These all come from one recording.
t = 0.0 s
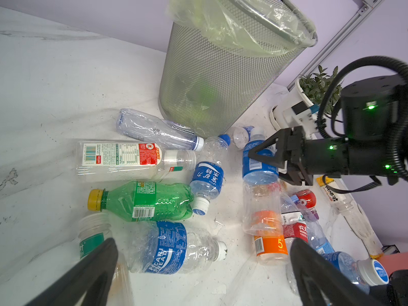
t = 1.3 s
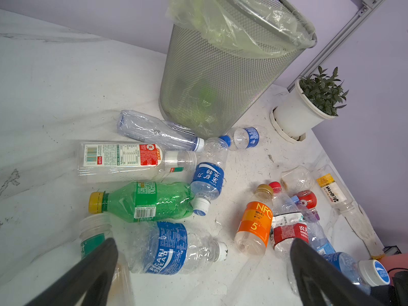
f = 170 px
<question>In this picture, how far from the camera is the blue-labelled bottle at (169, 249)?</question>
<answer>about 24.8 cm</answer>
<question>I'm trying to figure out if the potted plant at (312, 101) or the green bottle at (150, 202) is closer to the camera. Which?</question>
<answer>the green bottle</answer>
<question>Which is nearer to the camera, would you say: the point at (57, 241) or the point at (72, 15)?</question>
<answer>the point at (57, 241)</answer>
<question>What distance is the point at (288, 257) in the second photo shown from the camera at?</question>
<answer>about 38.7 cm</answer>
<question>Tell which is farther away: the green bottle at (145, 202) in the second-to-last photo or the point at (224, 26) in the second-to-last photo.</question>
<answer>the green bottle at (145, 202) in the second-to-last photo</answer>
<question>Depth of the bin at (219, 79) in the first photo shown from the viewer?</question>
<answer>about 29.8 cm</answer>
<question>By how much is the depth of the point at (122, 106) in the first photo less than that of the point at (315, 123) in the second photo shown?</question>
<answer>17.4 cm</answer>
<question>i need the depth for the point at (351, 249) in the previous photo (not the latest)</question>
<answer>about 49.9 cm</answer>
